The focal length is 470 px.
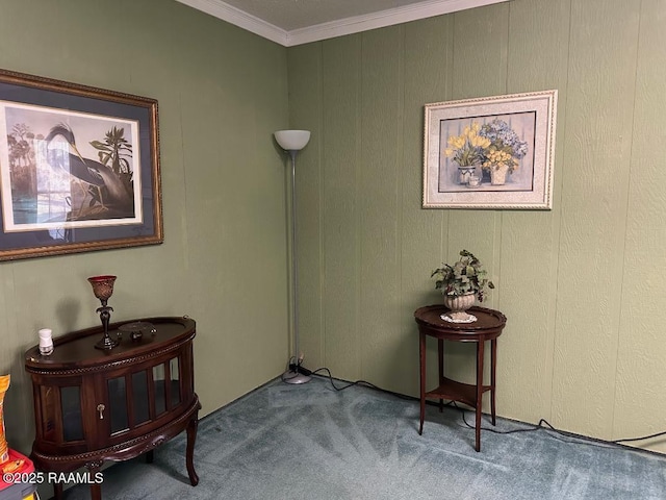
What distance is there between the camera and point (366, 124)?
3.19 m

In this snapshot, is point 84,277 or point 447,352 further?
point 447,352

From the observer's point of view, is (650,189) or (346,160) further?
(346,160)

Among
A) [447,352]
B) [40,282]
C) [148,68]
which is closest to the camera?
[40,282]

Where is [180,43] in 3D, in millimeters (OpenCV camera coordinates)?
(-856, -1160, 2646)

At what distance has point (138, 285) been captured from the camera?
2.49 m

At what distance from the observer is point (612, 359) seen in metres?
2.55

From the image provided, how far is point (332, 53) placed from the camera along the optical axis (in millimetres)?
3264

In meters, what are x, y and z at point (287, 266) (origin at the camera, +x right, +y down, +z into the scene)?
(-0.34, 0.12, 3.57)

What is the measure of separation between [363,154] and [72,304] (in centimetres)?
197

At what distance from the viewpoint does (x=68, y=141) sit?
7.00 ft

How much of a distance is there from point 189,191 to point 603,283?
2356 mm

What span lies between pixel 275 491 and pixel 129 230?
1468 mm

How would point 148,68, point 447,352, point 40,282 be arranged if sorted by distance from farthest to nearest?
point 447,352, point 148,68, point 40,282

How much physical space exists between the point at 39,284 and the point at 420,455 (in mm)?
2031

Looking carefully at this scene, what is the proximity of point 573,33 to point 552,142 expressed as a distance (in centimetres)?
57

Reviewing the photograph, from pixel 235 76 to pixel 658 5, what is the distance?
2326mm

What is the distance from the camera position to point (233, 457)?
2.49 metres

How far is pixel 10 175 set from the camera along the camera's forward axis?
1943mm

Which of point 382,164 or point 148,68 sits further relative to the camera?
point 382,164

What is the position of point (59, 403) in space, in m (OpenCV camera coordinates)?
(-1.05, 0.59, 1.81)

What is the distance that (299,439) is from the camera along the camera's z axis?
2674mm

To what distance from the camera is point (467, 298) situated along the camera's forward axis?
2602 mm
